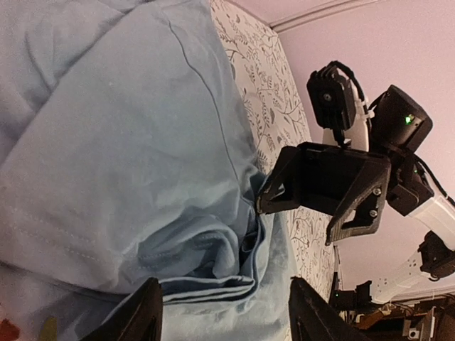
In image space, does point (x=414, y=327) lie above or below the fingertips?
Below
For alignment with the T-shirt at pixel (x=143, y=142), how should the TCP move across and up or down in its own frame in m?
Left by 0.053m, up by 0.038m
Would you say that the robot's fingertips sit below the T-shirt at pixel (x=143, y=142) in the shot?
Yes
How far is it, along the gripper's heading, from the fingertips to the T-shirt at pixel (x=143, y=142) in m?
About 0.077m
